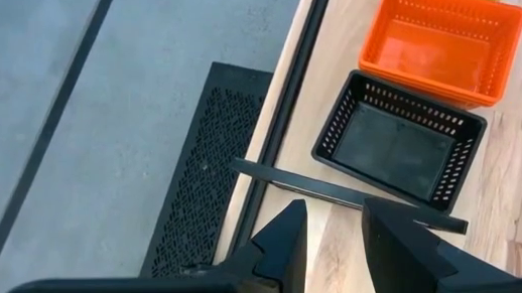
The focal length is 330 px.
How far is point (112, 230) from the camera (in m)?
1.415
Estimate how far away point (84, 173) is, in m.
1.501
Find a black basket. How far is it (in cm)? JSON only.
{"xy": [384, 119], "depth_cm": 41.3}
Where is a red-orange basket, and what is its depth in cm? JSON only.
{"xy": [442, 38], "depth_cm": 41.7}
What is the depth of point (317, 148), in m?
0.365
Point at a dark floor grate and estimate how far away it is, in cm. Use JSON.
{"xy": [223, 125], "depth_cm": 80.4}
